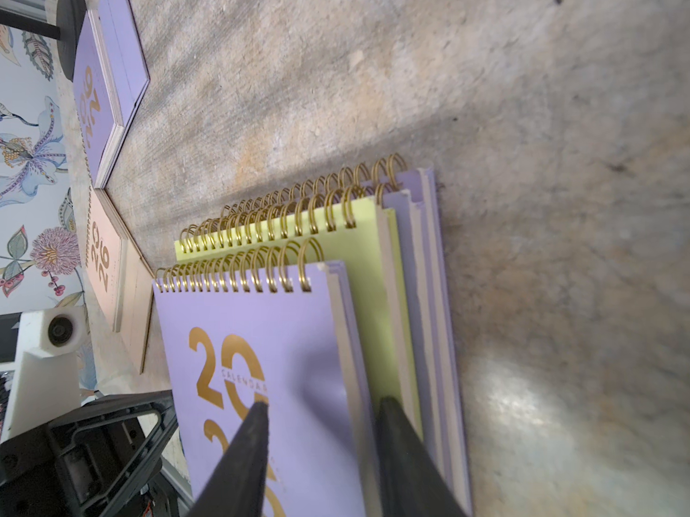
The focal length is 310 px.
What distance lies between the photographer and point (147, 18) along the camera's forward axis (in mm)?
261

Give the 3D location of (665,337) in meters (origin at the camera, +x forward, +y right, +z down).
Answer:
(0.094, 0.086, 0.020)

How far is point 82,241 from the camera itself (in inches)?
21.17

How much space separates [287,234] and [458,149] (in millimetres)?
70

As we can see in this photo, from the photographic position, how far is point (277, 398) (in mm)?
111

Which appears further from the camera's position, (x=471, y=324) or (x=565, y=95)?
(x=471, y=324)

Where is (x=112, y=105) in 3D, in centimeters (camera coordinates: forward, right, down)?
(31.5, -25.7, -15.7)

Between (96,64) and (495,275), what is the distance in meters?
0.458

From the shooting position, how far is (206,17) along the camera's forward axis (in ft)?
0.672

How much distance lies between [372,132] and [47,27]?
0.537 meters

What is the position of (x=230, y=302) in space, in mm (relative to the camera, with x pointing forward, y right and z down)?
(121, -46, 16)

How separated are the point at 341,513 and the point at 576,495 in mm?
77

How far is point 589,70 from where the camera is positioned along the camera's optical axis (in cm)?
9.5

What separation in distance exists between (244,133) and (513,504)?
0.215m

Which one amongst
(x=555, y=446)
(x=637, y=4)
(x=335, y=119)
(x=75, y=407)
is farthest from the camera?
(x=75, y=407)

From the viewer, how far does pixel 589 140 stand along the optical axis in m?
0.097

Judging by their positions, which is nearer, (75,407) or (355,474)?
(355,474)

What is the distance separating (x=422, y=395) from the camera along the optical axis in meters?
0.107

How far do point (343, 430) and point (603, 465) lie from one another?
0.082 meters

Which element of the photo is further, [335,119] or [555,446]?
[335,119]

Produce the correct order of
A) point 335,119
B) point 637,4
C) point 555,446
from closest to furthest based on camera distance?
point 637,4 → point 555,446 → point 335,119

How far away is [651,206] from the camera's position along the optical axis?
0.301 ft

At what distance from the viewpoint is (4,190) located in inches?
20.77
